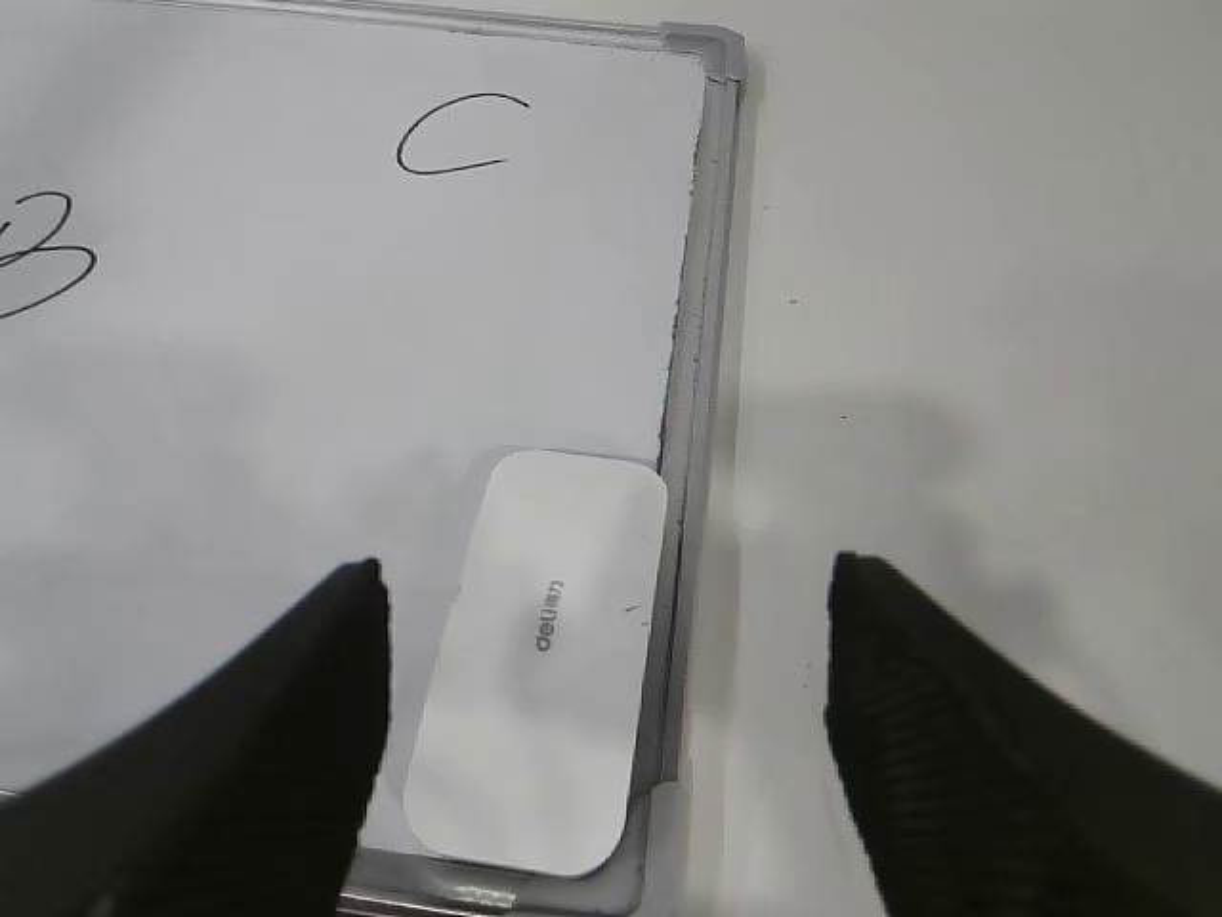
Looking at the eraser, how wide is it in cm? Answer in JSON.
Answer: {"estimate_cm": 6.2}
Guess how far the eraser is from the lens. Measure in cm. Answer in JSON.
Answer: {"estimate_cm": 28.2}
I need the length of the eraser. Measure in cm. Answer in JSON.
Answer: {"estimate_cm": 13.3}
